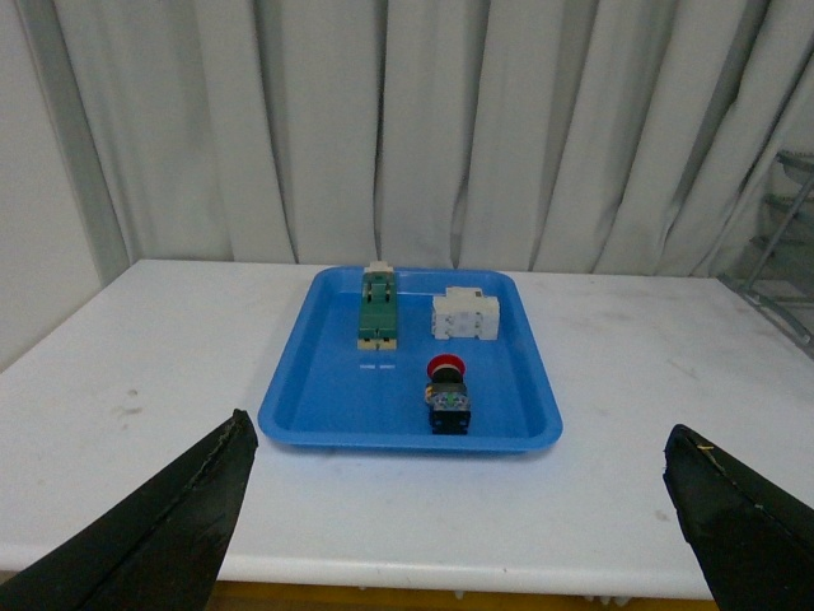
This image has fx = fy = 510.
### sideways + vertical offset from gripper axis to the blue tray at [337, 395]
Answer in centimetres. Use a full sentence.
The in-plane displacement from the gripper axis to the blue tray at [337, 395] amounts to 7.7 cm to the left and 25.7 cm down.

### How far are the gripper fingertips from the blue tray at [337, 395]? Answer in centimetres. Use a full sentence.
Measured from the fingertips, the blue tray at [337, 395] is 42.0 cm away.

